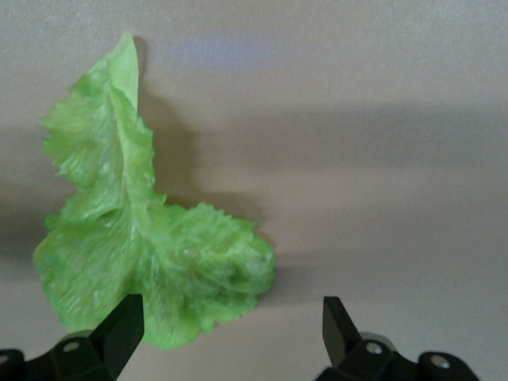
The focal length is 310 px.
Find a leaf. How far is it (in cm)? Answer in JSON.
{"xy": [135, 238], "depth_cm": 15.9}
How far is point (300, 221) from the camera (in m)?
0.17
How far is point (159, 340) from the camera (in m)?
0.18
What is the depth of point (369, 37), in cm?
14.1
